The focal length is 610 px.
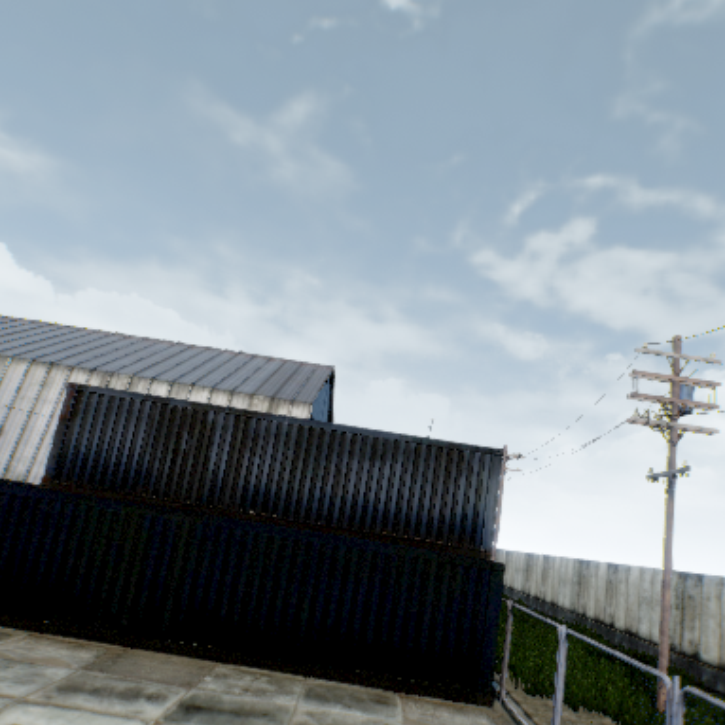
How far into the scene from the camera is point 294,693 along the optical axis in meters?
11.2

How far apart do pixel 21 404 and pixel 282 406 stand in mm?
17873

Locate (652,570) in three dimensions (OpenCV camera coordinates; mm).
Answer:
(12087, 8792, 24505)

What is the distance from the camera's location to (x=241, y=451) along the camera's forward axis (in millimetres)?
16582

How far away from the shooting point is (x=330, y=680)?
41.3 feet

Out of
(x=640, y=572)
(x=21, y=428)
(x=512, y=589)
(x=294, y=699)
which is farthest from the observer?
(x=512, y=589)

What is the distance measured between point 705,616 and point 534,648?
5924 millimetres

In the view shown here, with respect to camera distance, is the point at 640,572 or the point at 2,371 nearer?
the point at 640,572

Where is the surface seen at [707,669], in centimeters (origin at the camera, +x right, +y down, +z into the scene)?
(1156, 1036, 1944)

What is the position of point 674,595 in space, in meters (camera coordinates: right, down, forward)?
(11.95, 9.00, 22.39)

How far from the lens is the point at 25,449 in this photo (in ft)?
133

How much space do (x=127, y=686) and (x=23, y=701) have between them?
6.00 feet

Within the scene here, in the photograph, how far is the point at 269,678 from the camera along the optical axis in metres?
12.1

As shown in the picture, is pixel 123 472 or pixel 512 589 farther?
pixel 512 589

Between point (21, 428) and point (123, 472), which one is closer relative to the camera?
point (123, 472)

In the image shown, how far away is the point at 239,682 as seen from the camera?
11.5 meters

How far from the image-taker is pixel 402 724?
10.4 metres

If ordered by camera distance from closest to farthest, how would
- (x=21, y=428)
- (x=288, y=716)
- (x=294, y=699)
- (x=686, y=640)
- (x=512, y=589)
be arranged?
(x=288, y=716)
(x=294, y=699)
(x=686, y=640)
(x=21, y=428)
(x=512, y=589)

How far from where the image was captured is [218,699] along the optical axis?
10.2m

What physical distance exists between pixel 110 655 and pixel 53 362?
36.5 m

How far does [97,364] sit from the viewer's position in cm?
4493

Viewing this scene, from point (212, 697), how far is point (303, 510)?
6.21 m

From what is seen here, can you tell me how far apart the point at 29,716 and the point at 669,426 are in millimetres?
15421
